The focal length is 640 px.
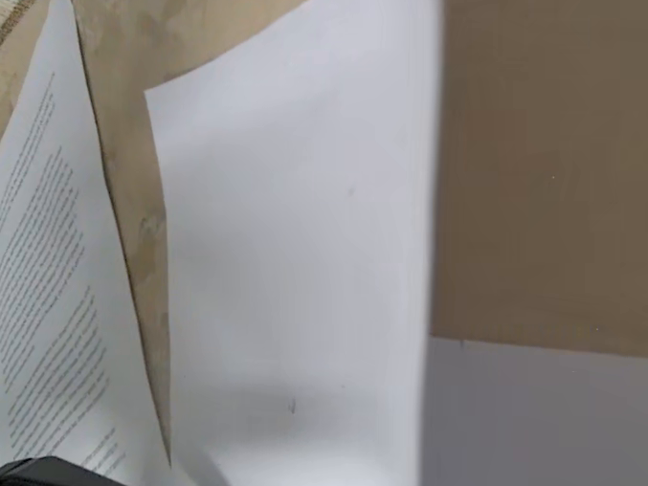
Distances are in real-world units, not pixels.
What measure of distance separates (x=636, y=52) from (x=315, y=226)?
9.4 centimetres

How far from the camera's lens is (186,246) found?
0.242 metres

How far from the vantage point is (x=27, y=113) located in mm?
396

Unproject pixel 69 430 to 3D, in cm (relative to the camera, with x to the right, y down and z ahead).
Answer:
(-12.2, 8.7, 32.5)

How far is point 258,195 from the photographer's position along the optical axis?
207 millimetres

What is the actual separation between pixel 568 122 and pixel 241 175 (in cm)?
11.7

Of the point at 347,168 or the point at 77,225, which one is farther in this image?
the point at 77,225

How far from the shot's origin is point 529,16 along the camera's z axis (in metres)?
0.134

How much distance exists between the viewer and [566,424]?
0.119m

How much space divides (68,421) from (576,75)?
28.8 cm

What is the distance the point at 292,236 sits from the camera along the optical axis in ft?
0.631

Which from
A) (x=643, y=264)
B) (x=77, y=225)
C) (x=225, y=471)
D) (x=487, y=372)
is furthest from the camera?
(x=77, y=225)

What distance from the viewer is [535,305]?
12.7cm

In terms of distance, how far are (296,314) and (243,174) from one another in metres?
0.051

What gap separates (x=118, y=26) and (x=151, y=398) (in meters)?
0.152

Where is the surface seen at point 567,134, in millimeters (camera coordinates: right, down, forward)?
(48, -20, 125)

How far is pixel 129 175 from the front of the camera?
0.933ft

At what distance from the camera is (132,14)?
29.1 cm

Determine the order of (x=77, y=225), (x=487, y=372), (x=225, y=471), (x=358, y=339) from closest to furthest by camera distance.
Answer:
(x=487, y=372), (x=358, y=339), (x=225, y=471), (x=77, y=225)

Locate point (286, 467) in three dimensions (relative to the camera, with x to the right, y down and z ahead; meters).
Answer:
(-0.010, 0.062, 0.187)

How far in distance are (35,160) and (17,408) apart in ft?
0.438

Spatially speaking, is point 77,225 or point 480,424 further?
point 77,225

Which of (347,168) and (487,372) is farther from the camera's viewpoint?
(347,168)
